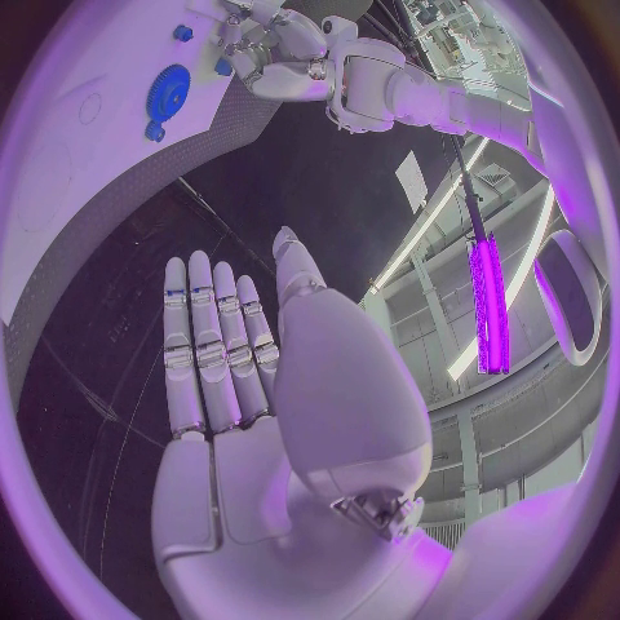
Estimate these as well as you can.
- What is the depth value of pixel (415, 181) in mm?
- 943 millimetres
- Determine whether pixel (437, 275) is positioned farther from the camera than pixel (403, 156). Return a boolean.
- true
- camera to pixel (313, 221) distance pls
[mm]
- 958 millimetres
- Where along the depth axis is pixel (155, 287), counting from the camera in mm?
- 537 millimetres
